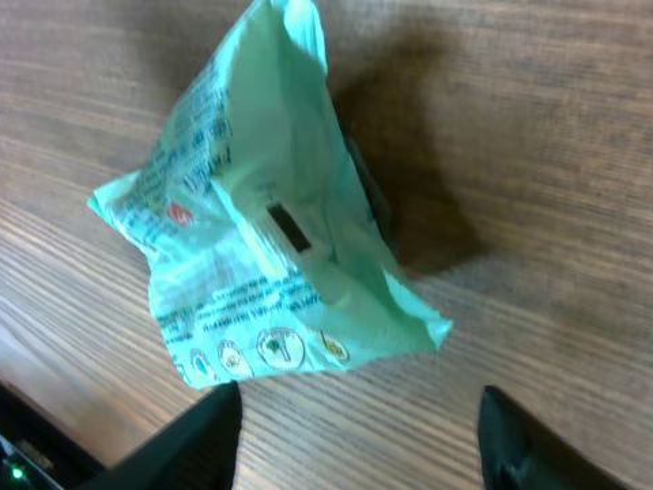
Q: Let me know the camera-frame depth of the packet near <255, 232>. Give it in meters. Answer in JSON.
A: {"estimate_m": 0.084}
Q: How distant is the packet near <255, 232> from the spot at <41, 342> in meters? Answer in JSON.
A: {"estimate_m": 0.296}
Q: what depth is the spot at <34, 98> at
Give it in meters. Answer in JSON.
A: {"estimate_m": 0.182}
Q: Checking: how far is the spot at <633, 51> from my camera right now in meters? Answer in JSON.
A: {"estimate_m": 0.069}
